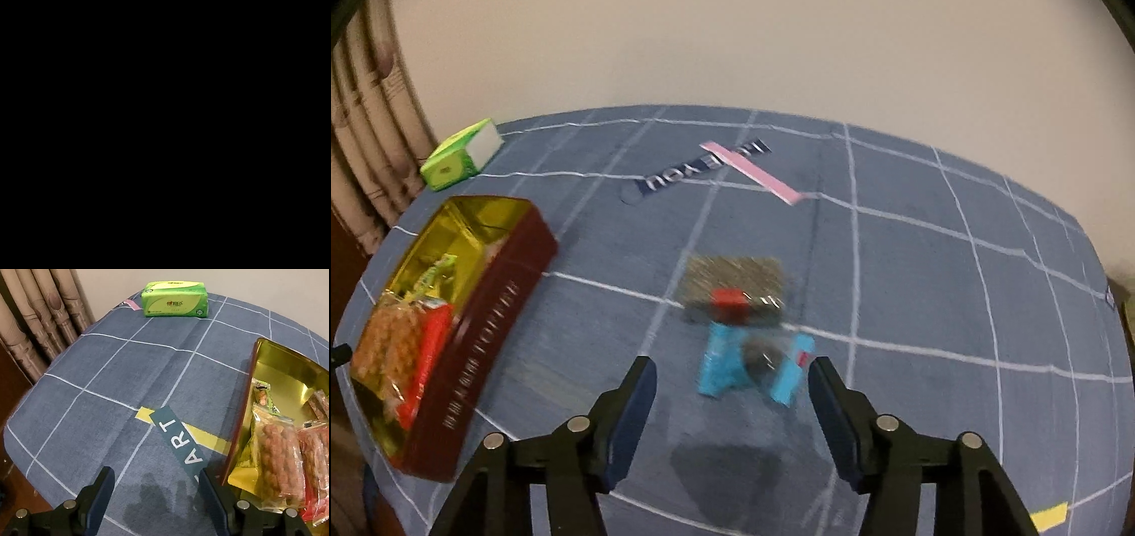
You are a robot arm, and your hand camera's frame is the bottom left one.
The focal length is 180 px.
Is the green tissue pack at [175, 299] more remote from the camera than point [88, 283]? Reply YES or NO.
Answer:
NO
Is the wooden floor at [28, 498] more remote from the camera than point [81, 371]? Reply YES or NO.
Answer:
YES
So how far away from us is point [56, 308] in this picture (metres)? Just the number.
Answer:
0.552
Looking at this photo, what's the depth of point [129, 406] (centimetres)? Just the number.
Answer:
22.0
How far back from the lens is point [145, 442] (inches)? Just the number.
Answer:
7.4
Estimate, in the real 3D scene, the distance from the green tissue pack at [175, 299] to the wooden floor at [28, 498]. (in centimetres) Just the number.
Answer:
102.5
